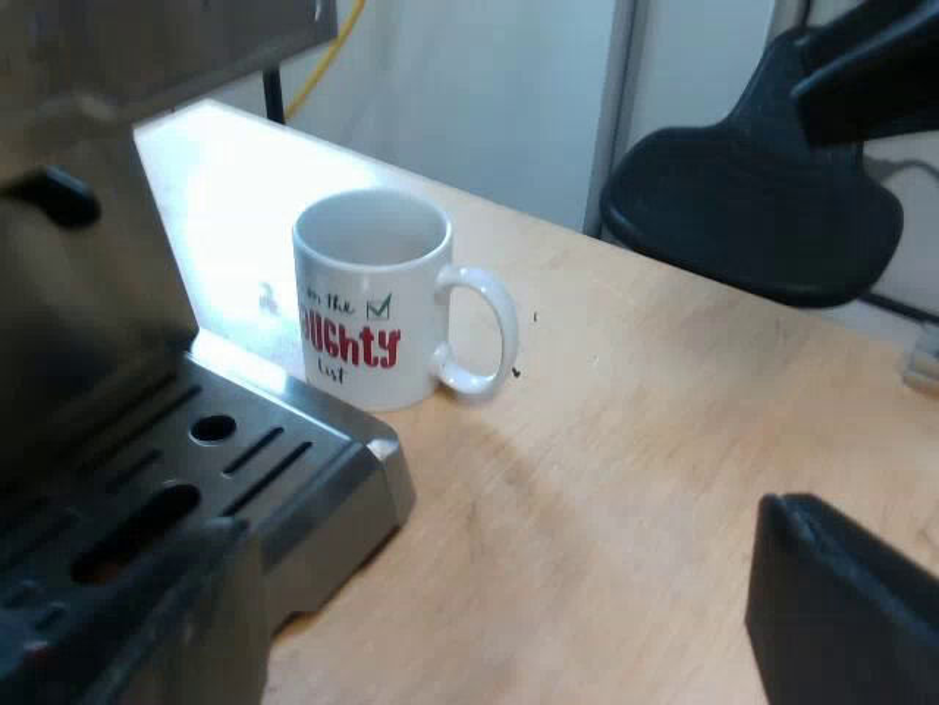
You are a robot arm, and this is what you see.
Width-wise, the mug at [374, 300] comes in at 10.3 centimetres.
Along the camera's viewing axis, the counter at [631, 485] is 45.1 centimetres out.
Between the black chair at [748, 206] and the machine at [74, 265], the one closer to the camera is the machine.
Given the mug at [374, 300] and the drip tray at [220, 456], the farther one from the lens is the mug.
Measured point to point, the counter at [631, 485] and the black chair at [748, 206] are 69.8 centimetres apart.
